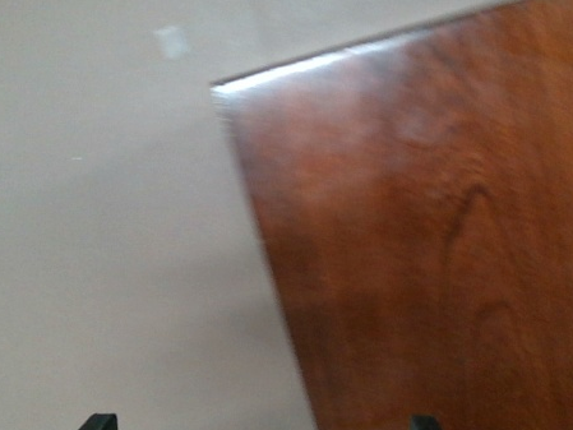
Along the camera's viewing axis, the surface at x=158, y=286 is 58 centimeters out.
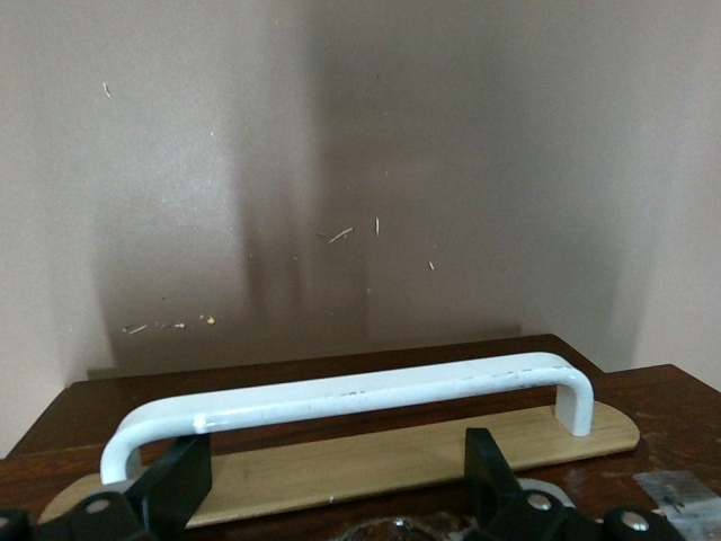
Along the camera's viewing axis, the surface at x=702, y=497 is 16 centimeters out.
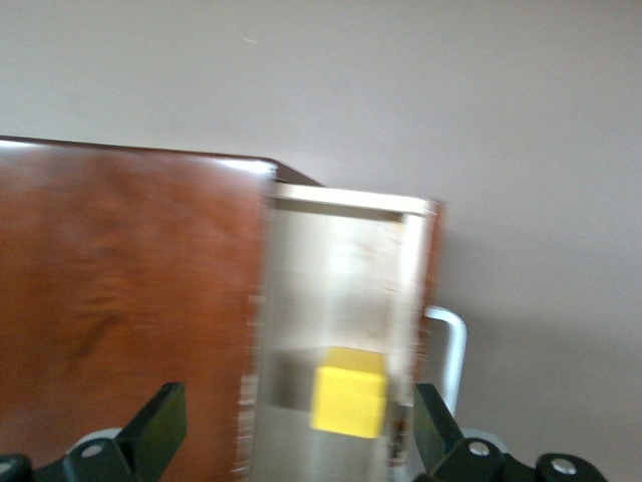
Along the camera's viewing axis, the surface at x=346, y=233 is 31 centimeters out.
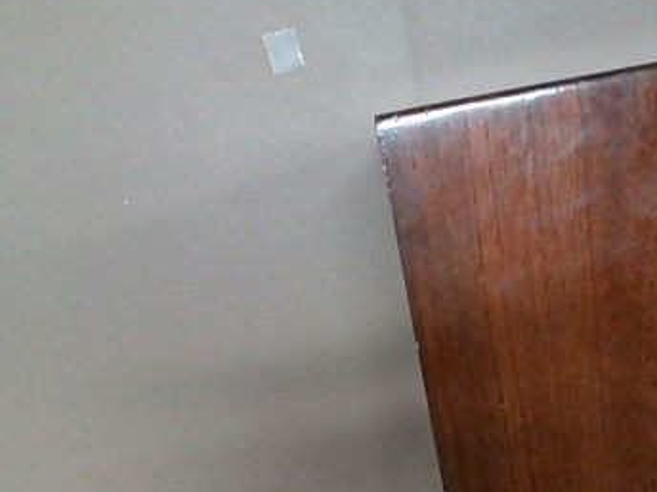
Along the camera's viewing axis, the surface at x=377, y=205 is 56 centimeters out.
